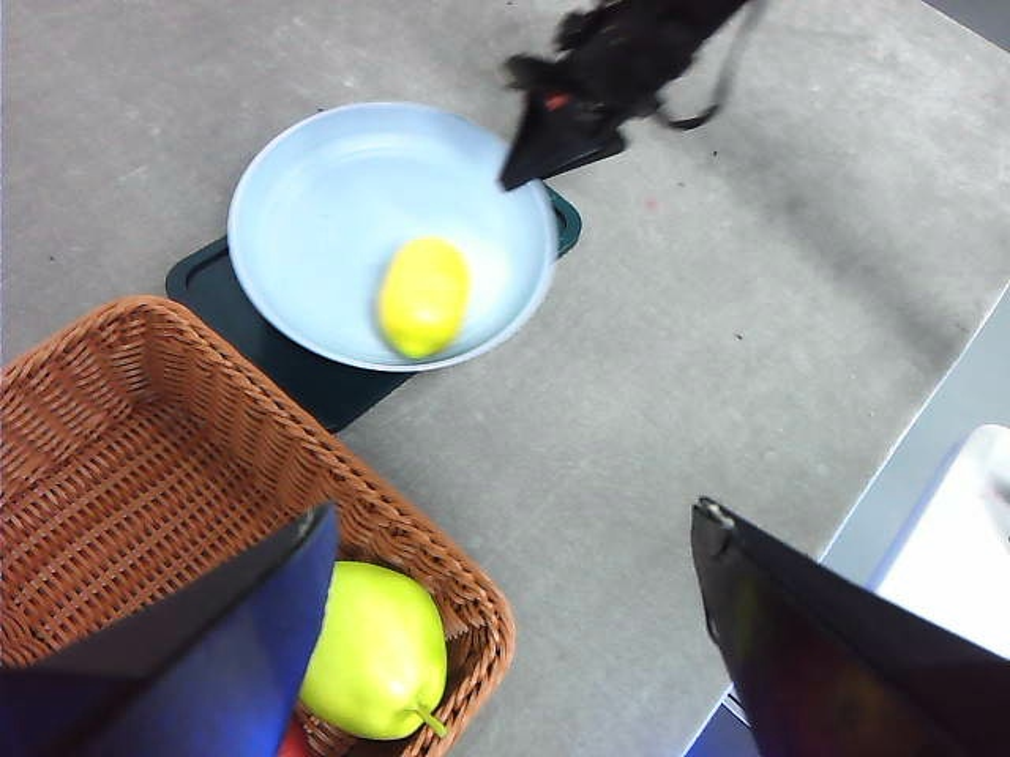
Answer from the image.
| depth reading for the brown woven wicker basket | 41 cm. |
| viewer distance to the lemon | 44 cm. |
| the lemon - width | 6 cm. |
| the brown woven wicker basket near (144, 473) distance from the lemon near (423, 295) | 19 cm. |
